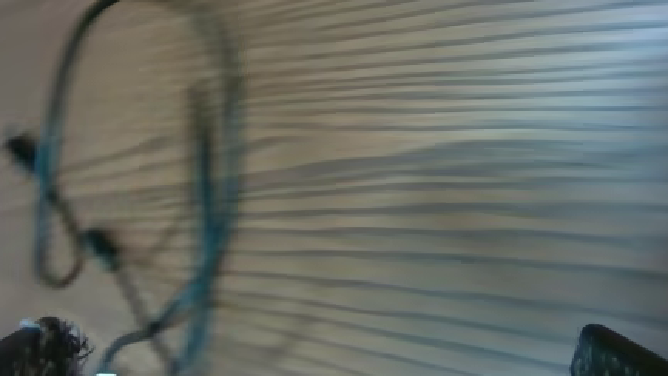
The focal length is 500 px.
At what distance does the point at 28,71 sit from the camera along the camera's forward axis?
329 mm

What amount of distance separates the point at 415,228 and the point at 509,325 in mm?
42

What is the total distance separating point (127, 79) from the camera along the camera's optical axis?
26.1 centimetres

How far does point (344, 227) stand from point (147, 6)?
153mm

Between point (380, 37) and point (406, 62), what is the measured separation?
0.53 inches

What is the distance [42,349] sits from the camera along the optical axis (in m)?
0.081

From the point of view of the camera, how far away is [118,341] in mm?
301

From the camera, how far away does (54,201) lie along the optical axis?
1.076 ft

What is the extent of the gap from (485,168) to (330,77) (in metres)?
0.066

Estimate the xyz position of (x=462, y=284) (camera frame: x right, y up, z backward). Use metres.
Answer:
(0.041, -0.031, -0.163)

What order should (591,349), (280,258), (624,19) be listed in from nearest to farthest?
(591,349) → (624,19) → (280,258)

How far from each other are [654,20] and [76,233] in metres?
0.318

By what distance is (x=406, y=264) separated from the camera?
174 millimetres

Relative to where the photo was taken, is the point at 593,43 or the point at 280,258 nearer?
the point at 593,43

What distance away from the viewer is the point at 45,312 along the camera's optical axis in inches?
14.11

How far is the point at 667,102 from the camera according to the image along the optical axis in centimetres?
12.3

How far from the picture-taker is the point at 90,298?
31.5 centimetres

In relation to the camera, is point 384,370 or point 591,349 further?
point 384,370

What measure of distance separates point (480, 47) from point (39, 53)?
11.52 inches

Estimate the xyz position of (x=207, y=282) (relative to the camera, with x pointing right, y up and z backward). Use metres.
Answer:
(-0.060, -0.045, -0.242)

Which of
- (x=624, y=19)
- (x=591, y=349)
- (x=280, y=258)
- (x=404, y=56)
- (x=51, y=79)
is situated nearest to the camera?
(x=591, y=349)

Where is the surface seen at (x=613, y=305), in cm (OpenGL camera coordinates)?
(7.6, -3.2, -13.7)

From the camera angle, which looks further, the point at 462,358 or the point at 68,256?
the point at 68,256
